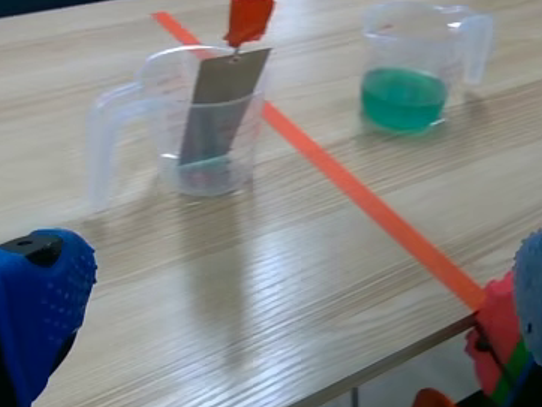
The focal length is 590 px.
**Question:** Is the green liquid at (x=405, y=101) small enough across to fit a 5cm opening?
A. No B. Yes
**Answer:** A

